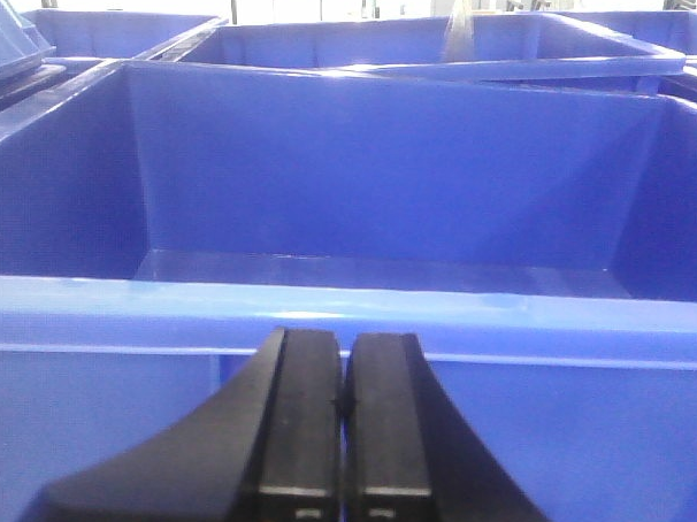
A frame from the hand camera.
What is the Euclidean distance between point x=553, y=150 and point x=586, y=82? Answer in mm. Number only.
=> 118
How far away from the viewer does point x=553, y=150 sit? Answer in mm. Number only.
=> 492
Range to point x=586, y=82? Answer in mm. Number only.
=> 559
How far into the scene is point x=400, y=169, counting from the camera? Answer in mm. Number only.
=> 492
How far does point x=51, y=133 lie from the point of view of this shot? Answer in mm. Number only.
=> 330
